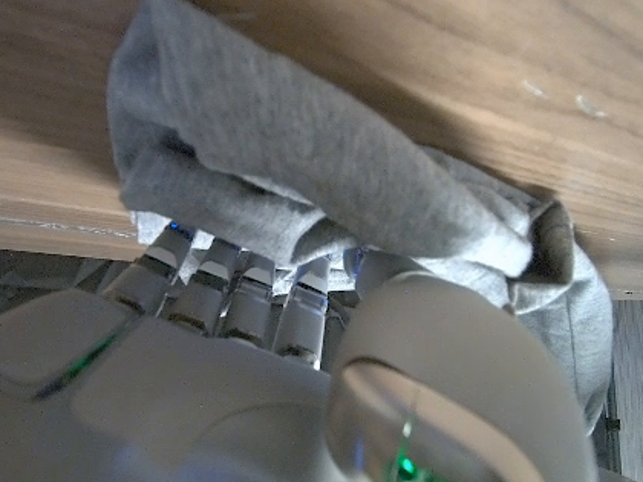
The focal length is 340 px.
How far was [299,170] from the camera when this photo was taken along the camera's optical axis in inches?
2.92

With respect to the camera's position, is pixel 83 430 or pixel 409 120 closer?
pixel 83 430

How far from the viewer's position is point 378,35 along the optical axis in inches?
2.58

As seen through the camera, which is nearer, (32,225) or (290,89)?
(290,89)

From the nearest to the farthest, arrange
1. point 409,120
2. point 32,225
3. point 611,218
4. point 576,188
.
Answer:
point 409,120
point 576,188
point 611,218
point 32,225

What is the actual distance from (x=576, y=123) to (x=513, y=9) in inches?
1.87

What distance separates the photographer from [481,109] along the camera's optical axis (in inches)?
3.53

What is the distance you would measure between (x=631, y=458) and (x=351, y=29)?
2.23 metres

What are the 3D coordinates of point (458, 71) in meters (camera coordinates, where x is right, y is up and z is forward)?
(0.027, 0.032, 0.076)

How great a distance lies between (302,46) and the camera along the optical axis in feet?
0.21

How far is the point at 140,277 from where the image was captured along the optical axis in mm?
92

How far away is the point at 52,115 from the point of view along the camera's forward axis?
0.09 metres

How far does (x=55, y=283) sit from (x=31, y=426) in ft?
1.68

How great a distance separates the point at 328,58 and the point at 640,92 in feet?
0.22

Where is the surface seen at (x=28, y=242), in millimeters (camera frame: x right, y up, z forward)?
(-331, -1, 337)

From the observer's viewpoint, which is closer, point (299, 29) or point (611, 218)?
point (299, 29)

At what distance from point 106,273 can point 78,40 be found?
19.51 inches

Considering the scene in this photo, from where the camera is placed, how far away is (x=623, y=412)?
1.67 metres

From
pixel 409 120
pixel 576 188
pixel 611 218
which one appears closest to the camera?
pixel 409 120

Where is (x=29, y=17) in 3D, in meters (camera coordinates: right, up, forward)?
(-0.053, 0.038, 0.056)

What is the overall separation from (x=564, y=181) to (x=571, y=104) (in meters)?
0.05

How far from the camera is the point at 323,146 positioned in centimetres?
7.2

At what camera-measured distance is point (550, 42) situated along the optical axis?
0.226ft
